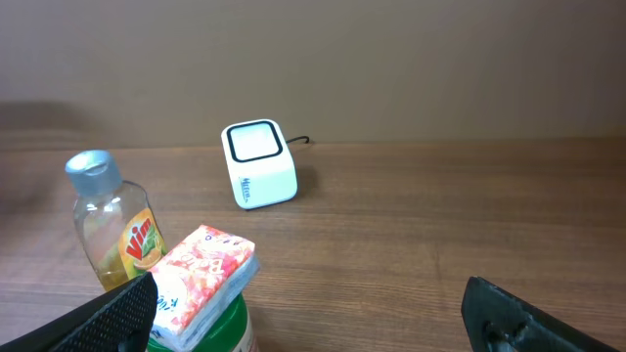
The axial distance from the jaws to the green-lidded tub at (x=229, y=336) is 61 millimetres.
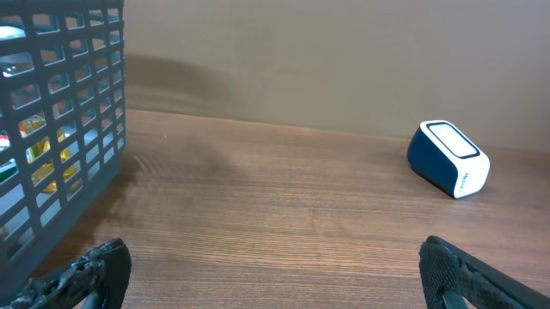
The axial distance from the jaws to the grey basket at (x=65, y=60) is 174 millimetres.
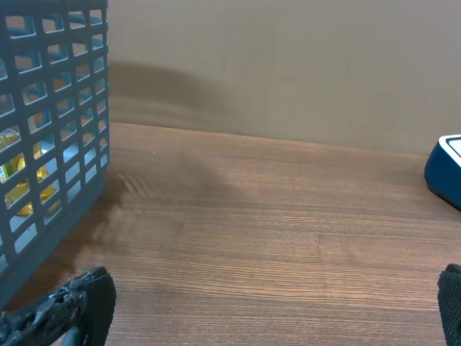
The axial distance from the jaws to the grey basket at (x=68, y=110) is 218 millimetres.
